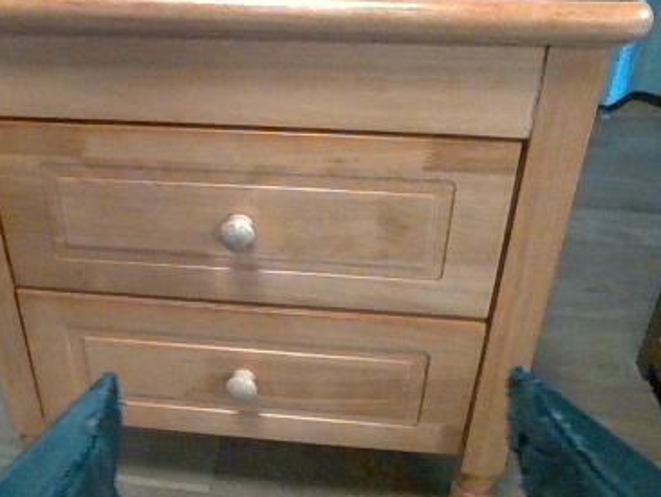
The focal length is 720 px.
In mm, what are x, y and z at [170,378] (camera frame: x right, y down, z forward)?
(-137, 111, 608)

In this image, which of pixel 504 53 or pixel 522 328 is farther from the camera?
pixel 522 328

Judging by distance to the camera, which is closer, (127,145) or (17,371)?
(127,145)

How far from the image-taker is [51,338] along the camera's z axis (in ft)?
1.93

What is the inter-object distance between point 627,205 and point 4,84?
1.07 meters

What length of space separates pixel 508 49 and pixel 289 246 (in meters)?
0.20

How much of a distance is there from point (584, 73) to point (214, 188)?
250mm

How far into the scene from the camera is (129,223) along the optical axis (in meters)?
0.52

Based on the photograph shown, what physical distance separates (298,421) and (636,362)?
0.49 meters

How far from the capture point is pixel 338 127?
47.3 cm

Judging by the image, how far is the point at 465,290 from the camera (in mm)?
544

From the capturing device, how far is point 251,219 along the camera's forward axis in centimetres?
51.8

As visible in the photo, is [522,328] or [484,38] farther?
[522,328]

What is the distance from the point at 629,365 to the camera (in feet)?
3.00

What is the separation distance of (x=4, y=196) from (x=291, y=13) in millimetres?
261

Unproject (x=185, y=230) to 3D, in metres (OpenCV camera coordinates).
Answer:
(-0.108, -0.014, 0.525)

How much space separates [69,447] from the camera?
0.270 feet

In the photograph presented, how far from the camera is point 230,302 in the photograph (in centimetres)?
56.3

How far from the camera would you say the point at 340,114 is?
0.47m

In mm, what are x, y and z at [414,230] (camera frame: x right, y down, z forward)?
(58, -13, 518)

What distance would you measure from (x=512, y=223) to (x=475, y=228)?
24mm
